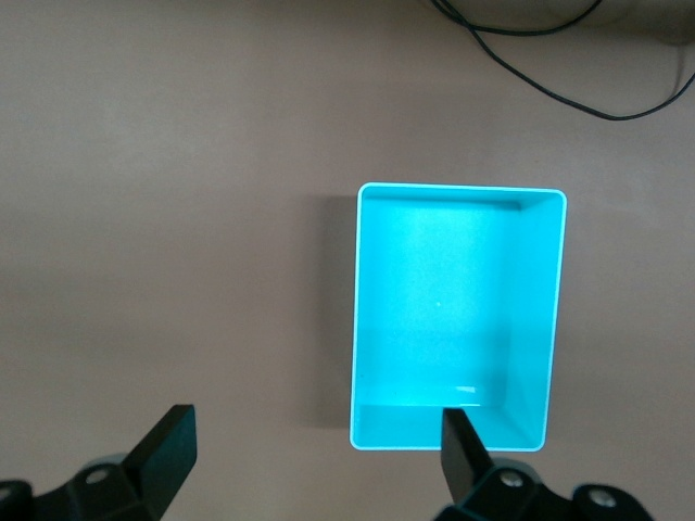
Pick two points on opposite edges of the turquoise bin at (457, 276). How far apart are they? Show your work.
Real span ≈ 25.4 cm
Opposite edges: (355, 315), (555, 322)
Apparent span = √((555 - 355)² + (322 - 315)²) = 200 px
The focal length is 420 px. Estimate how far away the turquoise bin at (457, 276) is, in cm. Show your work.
Distance from the camera = focal length · real span / apparent span = 420 · 25.4 / 200 = 53.3 cm
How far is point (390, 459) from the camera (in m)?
0.621
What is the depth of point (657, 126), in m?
0.576
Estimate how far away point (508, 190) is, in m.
0.462
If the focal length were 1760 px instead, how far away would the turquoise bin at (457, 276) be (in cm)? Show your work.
Distance from the camera = focal length · real span / apparent span = 1760 · 25.4 / 200 = 223.5 cm
